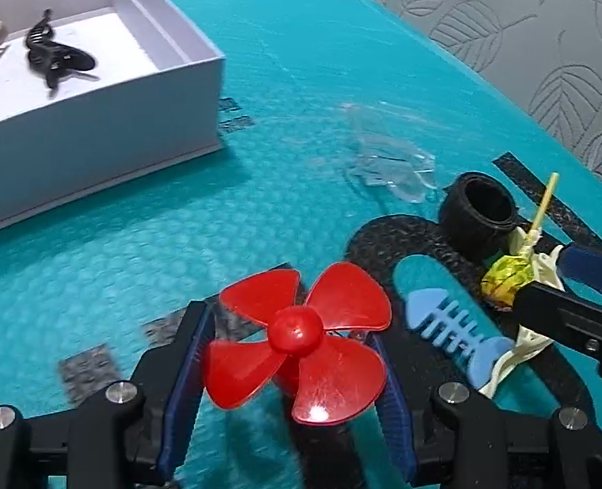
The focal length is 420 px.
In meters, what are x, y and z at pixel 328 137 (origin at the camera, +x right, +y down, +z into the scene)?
(0.017, -0.065, 0.248)

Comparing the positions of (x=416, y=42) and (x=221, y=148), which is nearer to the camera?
(x=221, y=148)

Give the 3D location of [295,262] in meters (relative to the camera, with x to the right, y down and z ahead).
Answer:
(-0.002, 0.008, 0.190)

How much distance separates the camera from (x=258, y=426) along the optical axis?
0.472 ft

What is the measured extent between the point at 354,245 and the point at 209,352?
4.35 inches

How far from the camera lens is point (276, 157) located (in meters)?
0.228

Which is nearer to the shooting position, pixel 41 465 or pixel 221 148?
pixel 41 465

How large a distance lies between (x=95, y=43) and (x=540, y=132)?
36.8 centimetres

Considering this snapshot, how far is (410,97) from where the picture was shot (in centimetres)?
29.7

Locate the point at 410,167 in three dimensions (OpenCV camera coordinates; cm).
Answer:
(6.6, -4.5, 24.1)

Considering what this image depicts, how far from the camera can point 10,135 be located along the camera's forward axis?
13.7 cm

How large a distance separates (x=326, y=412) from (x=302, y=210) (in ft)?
0.427

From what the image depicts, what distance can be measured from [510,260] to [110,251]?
7.29 inches

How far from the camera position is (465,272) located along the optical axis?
206 millimetres

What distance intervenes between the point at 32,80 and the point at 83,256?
0.522 feet

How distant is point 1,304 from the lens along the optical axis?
14.4 centimetres

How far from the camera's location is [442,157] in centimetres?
26.2

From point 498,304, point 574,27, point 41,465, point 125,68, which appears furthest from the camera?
point 574,27

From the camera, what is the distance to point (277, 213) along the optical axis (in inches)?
8.04

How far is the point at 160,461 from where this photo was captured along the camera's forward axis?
0.068 meters

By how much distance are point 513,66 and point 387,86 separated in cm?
22.6

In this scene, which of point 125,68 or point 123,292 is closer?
point 123,292

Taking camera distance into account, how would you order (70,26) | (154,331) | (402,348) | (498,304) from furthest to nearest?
(70,26) > (498,304) > (154,331) > (402,348)
